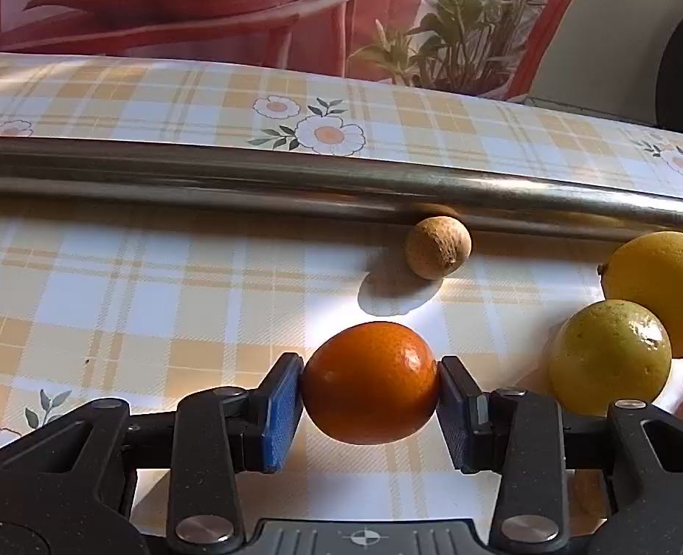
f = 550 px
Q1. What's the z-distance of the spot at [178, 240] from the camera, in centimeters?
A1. 22.7 centimetres

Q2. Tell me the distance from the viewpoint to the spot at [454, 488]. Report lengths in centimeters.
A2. 17.2 centimetres

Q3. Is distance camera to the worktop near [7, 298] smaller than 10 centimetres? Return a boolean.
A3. false

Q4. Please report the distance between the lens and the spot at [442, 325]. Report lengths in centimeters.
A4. 21.8 centimetres

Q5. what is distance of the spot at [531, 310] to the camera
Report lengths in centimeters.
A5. 23.1 centimetres

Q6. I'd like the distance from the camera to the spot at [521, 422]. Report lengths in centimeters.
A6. 9.4 centimetres

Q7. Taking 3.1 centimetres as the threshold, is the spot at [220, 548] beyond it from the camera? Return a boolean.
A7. true

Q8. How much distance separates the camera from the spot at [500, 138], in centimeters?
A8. 32.5 centimetres

